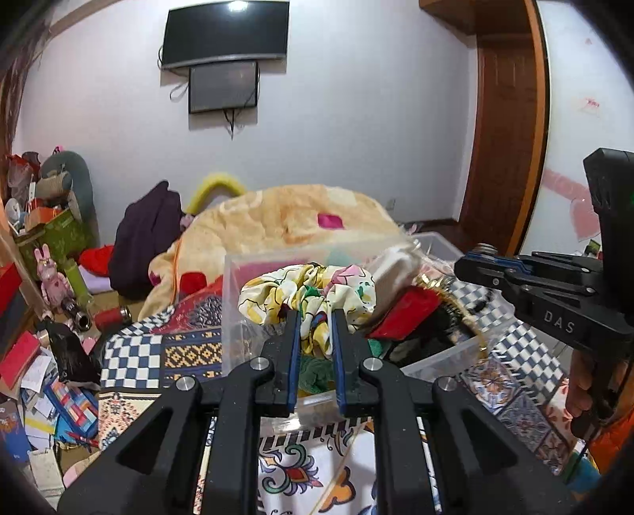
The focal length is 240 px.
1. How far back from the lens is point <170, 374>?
~0.19 metres
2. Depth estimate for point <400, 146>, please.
~1.63 metres
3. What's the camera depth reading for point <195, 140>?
~1.18 metres
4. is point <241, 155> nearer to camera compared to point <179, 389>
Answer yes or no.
No
